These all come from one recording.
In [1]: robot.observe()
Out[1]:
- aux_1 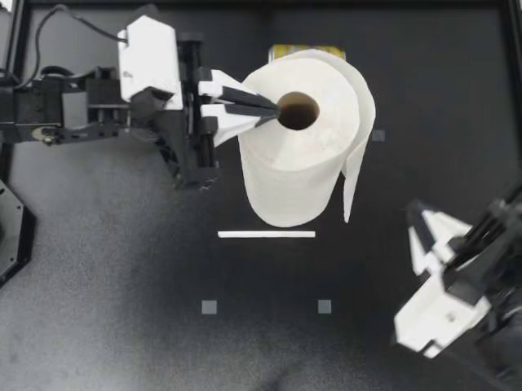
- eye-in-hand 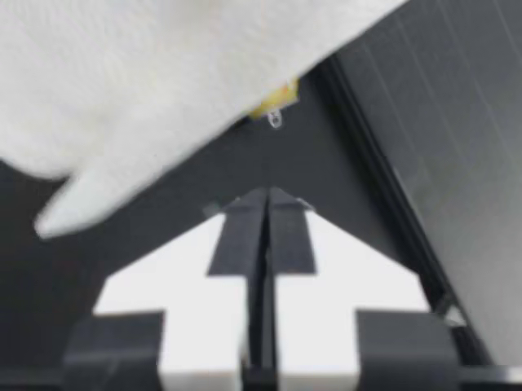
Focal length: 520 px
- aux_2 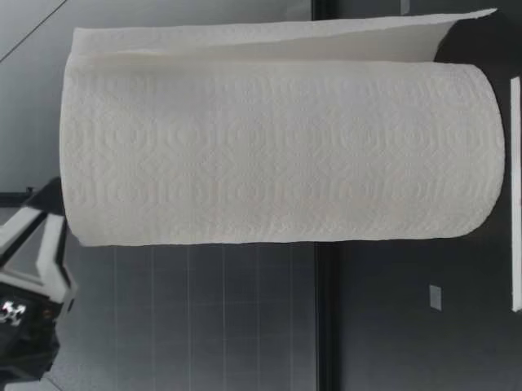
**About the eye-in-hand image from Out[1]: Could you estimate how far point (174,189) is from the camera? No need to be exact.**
0.43m

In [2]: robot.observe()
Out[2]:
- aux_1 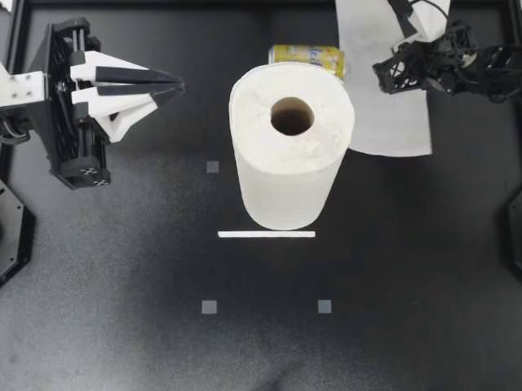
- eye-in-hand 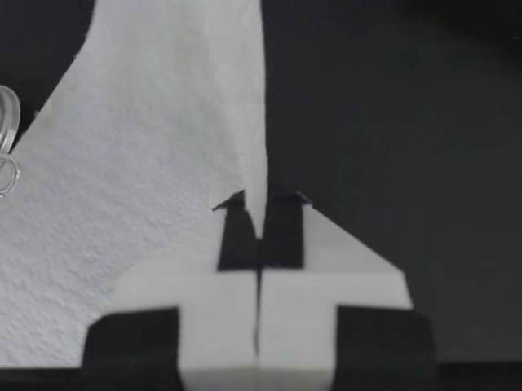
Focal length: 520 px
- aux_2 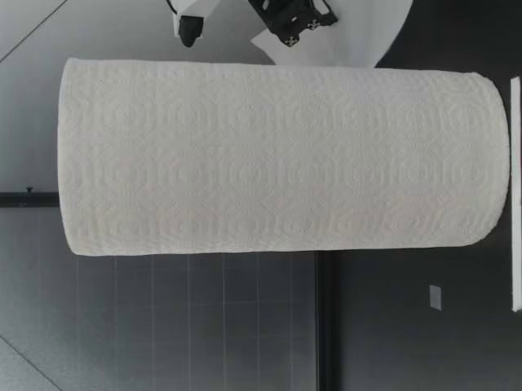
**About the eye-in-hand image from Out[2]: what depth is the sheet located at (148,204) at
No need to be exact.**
0.19m

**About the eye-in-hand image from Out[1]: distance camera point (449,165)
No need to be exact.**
0.65m

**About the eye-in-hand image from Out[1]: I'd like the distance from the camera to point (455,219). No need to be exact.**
0.66m

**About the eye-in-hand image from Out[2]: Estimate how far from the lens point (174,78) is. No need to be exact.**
0.20m

